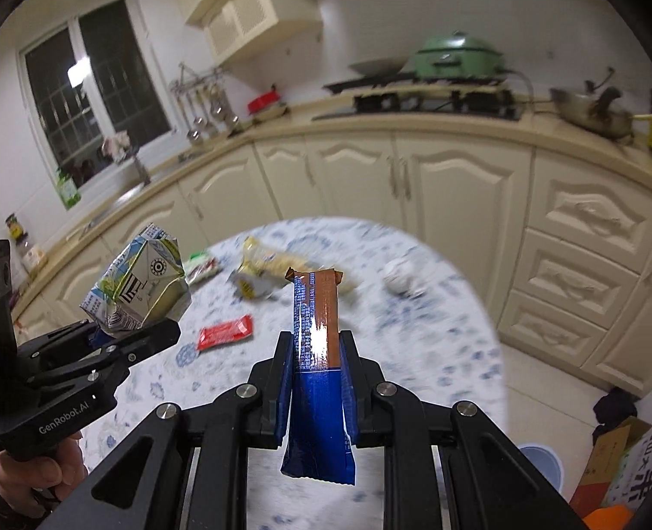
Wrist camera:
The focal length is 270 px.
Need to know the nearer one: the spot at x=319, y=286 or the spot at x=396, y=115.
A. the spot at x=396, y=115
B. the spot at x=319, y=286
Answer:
B
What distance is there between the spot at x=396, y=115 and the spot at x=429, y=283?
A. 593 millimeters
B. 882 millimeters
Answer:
A
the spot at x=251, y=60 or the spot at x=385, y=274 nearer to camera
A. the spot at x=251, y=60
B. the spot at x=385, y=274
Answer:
B
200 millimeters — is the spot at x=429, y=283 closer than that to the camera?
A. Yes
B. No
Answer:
B
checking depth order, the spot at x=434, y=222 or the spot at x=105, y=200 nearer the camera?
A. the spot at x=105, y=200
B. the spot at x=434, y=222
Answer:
B
